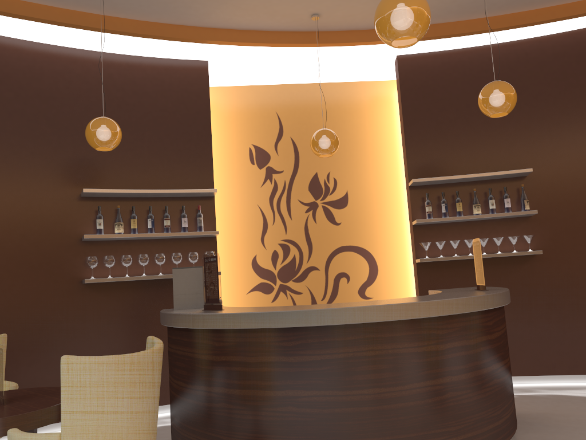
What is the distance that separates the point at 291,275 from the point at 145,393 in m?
3.90

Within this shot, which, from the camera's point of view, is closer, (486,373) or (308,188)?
(486,373)

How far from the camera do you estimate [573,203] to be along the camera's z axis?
5443 mm

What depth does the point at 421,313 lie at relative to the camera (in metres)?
3.10

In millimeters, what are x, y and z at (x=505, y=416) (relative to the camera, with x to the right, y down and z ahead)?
(1464, 1353, 3494)

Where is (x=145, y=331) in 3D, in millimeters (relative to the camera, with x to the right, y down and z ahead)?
(-1511, 1137, 5182)

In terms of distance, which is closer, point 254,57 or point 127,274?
point 127,274

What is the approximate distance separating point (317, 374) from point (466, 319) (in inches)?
41.6

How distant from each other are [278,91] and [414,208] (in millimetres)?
2342

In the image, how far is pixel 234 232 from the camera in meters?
6.33

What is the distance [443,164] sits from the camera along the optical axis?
18.9 ft

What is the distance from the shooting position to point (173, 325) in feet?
11.9

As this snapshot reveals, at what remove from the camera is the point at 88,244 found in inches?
199

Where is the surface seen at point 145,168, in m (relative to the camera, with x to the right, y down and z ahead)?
(-1.57, -0.55, 5.40)

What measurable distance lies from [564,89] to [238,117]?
379 centimetres

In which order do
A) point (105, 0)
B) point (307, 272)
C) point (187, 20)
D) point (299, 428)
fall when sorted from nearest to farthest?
point (299, 428)
point (105, 0)
point (187, 20)
point (307, 272)

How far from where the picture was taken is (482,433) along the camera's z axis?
326 centimetres

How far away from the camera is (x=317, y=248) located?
251 inches

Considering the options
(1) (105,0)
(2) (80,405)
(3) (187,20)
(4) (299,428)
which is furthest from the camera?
(3) (187,20)

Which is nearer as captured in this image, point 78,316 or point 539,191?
point 78,316

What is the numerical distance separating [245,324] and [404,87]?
151 inches

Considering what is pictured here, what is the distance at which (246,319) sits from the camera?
3.16 meters

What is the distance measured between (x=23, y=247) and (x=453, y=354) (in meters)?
3.92
